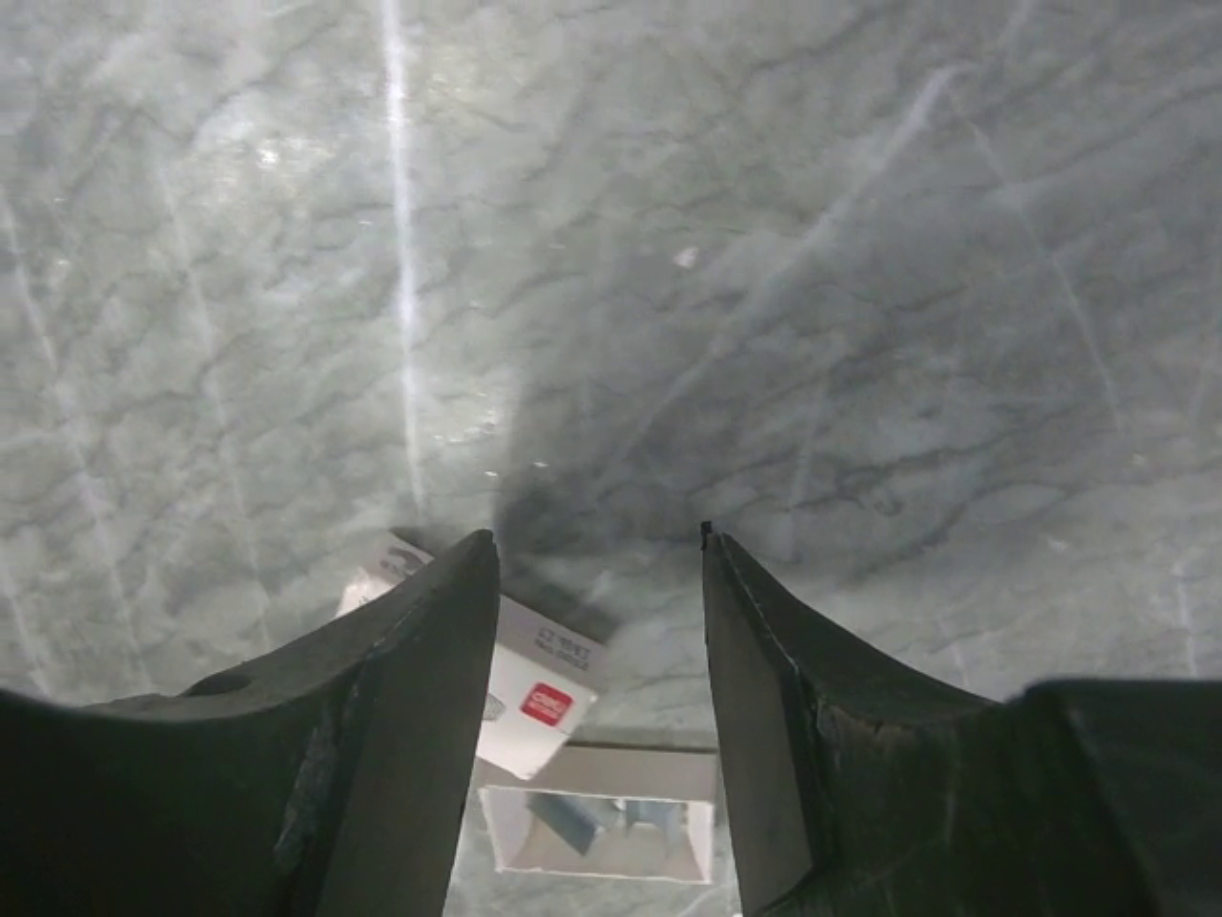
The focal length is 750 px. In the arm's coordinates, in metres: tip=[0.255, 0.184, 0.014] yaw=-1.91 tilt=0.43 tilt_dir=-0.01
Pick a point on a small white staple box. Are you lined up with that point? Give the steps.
Small white staple box: pixel (545, 667)
Where the gripper would land: (601, 539)
Error right in the picture ≈ -0.009 m
Error up in the picture ≈ -0.022 m
Picture right, in the arm's axes = (cos(yaw), sin(yaw)) = (cos(-1.91), sin(-1.91)) = (-0.333, -0.943)
Picture up, in the arm's axes = (-sin(yaw), cos(yaw)) = (0.943, -0.333)
Move = error right · picture right + error up · picture up = -0.009 · (-0.333, -0.943) + (-0.022) · (0.943, -0.333) = (-0.018, 0.016) m
New position = tip + move = (0.255, 0.184) + (-0.018, 0.016) = (0.237, 0.200) m
Length of the move = √((-0.018)² + 0.016²) = 0.024 m
Lined up (within 0.02 m)? 0.024 ≥ 0.02, so no
